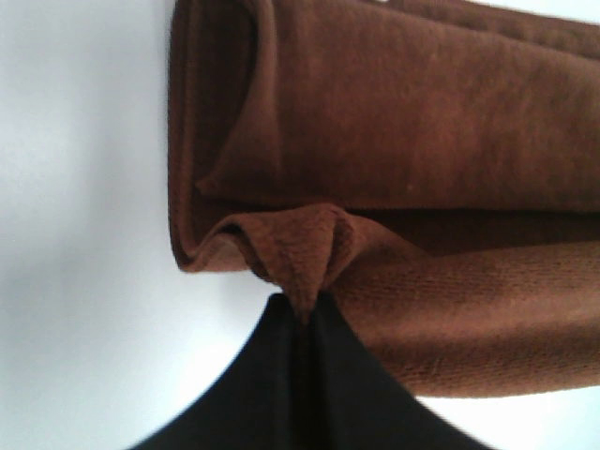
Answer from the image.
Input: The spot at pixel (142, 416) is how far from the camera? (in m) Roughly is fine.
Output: ~0.18 m
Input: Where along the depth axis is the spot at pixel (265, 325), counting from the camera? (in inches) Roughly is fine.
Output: ~4 in
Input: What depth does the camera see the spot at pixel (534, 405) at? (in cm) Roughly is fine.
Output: ~29 cm
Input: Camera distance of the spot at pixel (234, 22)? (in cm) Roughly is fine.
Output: ~17 cm
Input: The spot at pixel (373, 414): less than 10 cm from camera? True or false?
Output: true
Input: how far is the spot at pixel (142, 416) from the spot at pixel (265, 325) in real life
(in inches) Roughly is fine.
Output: ~5 in
